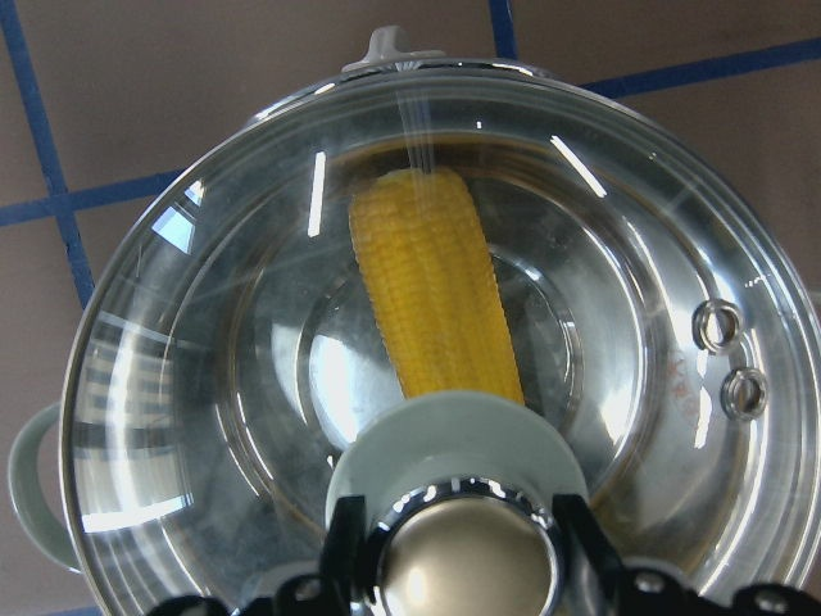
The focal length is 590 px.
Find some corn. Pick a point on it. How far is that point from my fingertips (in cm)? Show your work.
Where the fingertips would meet: at (458, 527), depth ≈ 16.0 cm
Corn: at (423, 257), depth ≈ 22.1 cm
Ahead = object depth - fingertip depth = 22.1 - 16.0 = 6.1 cm
Right of the fingertips ≈ -0.9 cm
Down from the fingertips ≈ -7.7 cm
Distance = √(ahead² + right² + down²) = √(6.1² + (-0.9)² + (-7.7)²) = 9.9 cm
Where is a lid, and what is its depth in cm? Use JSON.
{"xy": [228, 371], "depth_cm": 24.0}
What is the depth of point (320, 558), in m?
0.123
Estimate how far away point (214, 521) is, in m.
0.229
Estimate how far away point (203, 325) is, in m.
0.213
